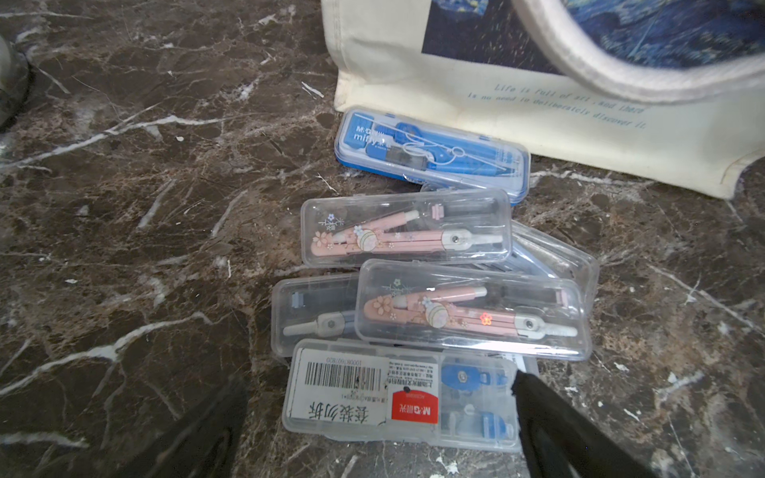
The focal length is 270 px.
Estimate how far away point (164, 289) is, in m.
0.184
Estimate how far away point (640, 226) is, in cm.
22.3
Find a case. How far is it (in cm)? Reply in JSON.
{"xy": [444, 226], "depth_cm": 17.7}
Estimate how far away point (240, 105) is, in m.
0.237
